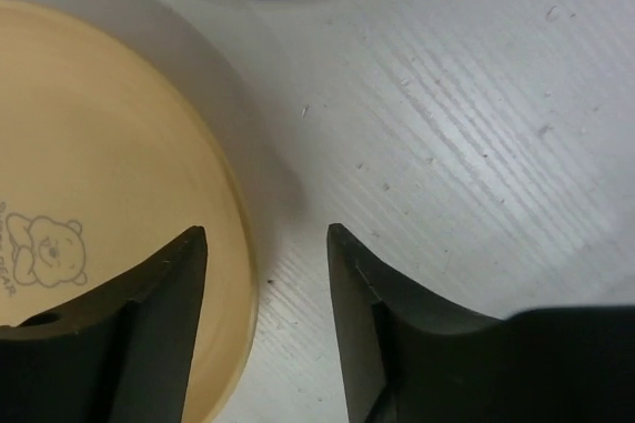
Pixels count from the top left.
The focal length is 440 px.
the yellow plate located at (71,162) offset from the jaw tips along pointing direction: 40 mm
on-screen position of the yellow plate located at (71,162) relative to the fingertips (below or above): Above
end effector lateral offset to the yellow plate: Left 81 mm
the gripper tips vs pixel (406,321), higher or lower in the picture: Higher
